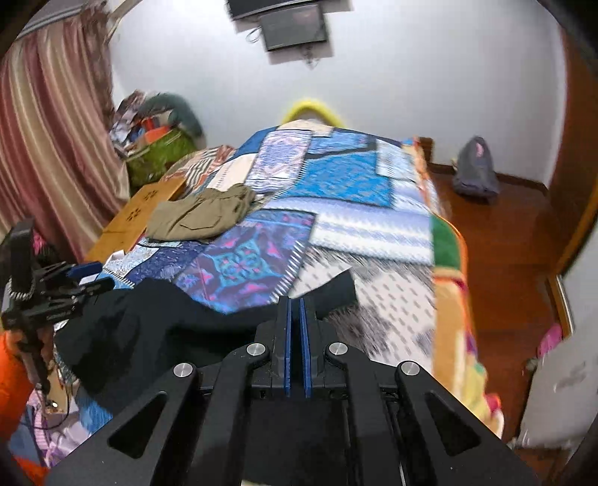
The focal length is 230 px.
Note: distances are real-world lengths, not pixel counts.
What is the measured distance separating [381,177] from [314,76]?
1197mm

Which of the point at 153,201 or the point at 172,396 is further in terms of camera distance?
the point at 153,201

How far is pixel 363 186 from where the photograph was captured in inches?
19.47

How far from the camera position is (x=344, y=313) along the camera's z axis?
0.326 meters

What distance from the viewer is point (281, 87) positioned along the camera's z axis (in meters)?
1.337

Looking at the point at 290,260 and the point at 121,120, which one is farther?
the point at 121,120

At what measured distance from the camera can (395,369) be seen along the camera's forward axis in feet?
0.221

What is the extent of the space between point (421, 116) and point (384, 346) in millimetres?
1580

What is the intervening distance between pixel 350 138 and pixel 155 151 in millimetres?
1436

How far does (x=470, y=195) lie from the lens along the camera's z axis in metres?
1.188

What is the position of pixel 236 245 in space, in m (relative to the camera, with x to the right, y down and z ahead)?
(-0.121, 0.005, 0.437)

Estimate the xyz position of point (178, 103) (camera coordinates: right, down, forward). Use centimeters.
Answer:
(-92.5, -109.6, 137.3)

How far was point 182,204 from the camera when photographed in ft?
2.027

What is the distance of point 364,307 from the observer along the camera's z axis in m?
0.333

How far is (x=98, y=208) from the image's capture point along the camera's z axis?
51.10 inches

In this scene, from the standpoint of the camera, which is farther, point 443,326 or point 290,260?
point 290,260

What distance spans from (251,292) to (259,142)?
64.2 centimetres

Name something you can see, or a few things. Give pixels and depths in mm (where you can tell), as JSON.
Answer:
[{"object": "grey bag", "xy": [476, 171], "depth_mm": 1107}, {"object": "green bag", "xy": [159, 157], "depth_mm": 1415}, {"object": "black pants", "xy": [148, 328]}, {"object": "patchwork bedspread", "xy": [336, 179], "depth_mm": 531}, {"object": "wooden floor", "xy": [497, 261]}, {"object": "curtain", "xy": [47, 130]}]
